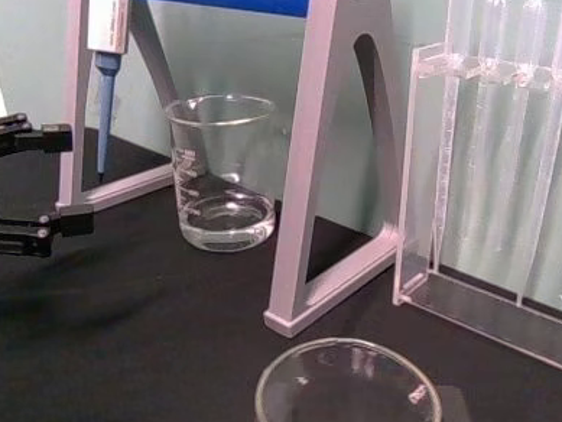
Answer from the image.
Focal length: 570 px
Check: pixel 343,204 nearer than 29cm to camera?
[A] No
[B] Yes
A
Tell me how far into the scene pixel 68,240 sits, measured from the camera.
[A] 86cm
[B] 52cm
B
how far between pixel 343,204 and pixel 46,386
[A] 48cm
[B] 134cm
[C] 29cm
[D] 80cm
C
